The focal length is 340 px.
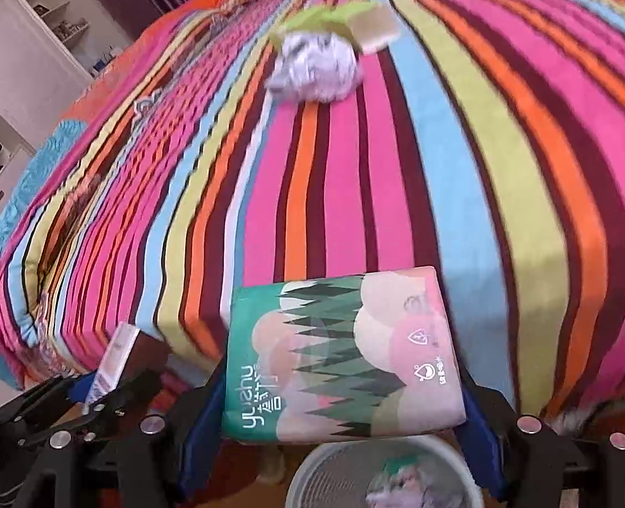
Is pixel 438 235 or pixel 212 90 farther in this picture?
pixel 212 90

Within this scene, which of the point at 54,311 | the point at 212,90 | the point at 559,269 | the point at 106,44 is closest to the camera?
the point at 559,269

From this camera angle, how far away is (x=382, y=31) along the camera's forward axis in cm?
31.0

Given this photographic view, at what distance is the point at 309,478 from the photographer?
38.0cm

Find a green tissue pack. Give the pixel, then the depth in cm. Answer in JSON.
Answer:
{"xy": [343, 358], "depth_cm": 9.2}

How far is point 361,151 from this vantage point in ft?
0.759

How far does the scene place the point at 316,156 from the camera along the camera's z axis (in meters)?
0.255

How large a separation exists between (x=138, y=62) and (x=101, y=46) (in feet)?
9.167

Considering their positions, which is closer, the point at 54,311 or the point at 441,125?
the point at 441,125

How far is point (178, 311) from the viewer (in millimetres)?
257

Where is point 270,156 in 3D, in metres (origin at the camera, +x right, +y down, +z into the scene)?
(-0.038, -0.085, 0.288)

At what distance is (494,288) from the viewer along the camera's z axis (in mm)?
157

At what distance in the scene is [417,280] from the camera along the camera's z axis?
4.07 inches

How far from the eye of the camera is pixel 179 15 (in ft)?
2.974

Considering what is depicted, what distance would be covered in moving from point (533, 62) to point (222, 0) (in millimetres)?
1481

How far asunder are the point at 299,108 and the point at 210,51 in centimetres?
69.6

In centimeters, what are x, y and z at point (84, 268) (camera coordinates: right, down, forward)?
(-33.0, 1.6, 40.9)

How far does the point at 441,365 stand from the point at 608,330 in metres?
0.168
